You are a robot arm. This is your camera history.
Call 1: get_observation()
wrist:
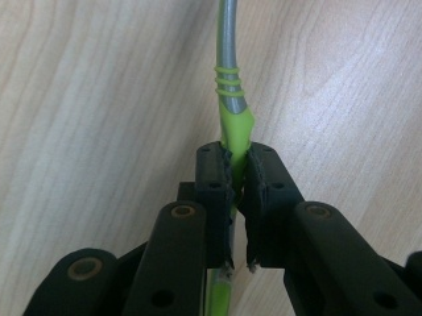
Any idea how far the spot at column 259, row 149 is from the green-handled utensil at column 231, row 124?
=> 0.5 inches
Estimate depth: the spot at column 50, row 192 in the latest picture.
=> 5.2 inches
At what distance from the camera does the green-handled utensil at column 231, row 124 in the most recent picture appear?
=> 3.8 inches
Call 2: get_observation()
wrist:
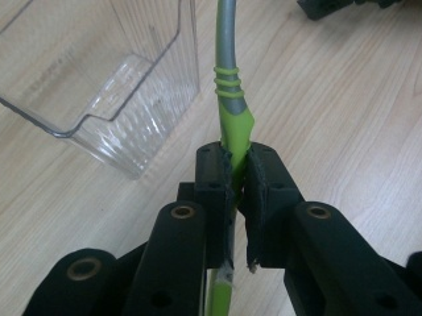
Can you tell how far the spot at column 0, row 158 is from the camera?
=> 9.5 inches
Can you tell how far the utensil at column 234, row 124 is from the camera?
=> 3.8 inches
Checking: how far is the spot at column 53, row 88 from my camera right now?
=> 8.3 inches
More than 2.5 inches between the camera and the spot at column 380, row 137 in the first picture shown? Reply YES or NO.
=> YES
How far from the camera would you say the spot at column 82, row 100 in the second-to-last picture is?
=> 5.1 inches
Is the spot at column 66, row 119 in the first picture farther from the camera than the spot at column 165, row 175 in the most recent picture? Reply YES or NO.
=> NO
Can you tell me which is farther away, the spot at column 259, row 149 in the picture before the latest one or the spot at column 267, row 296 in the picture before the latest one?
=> the spot at column 267, row 296 in the picture before the latest one
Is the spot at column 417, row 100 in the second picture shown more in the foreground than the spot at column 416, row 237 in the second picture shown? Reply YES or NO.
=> NO
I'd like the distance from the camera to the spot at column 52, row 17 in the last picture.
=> 7.2 inches
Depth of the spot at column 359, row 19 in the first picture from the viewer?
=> 5.0 inches
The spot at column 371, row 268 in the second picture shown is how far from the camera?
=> 2.1 inches
